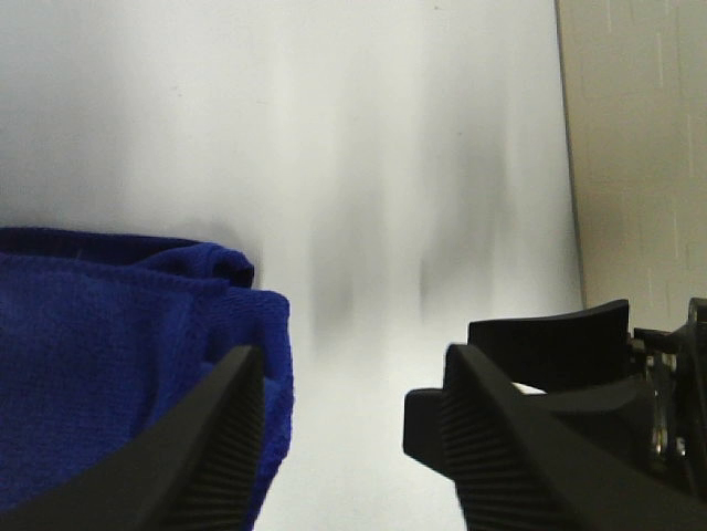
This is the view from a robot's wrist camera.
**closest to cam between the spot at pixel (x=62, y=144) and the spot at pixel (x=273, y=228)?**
The spot at pixel (x=62, y=144)

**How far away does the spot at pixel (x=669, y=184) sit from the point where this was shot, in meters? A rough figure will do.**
0.35m

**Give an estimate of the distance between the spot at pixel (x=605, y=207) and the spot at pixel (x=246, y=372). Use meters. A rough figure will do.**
0.35m

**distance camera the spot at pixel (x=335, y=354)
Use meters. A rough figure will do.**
0.27m

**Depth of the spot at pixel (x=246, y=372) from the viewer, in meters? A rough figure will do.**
0.10m

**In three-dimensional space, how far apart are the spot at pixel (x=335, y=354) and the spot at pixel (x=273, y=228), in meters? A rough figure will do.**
0.07m

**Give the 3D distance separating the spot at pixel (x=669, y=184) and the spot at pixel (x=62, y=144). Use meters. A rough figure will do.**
0.34m

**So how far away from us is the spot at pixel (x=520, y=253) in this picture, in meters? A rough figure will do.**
0.37m

